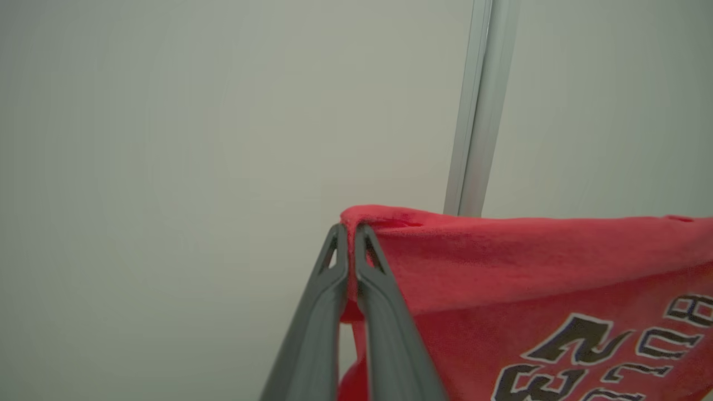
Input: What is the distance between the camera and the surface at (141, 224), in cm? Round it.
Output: 37cm.
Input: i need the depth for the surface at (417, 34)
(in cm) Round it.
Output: 34cm.
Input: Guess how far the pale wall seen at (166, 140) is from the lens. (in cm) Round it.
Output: 34cm.
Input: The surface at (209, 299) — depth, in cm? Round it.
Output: 41cm.
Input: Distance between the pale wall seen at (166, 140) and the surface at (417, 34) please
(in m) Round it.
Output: 0.34m.
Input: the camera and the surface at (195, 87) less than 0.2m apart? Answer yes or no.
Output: No.
